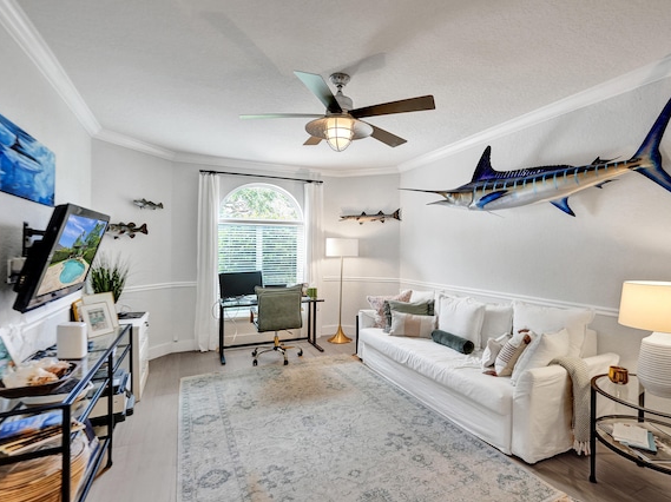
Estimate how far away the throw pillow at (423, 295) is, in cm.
416.4
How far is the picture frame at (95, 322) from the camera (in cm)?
290.6
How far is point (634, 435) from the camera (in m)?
2.02
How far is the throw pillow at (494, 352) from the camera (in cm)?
278.9
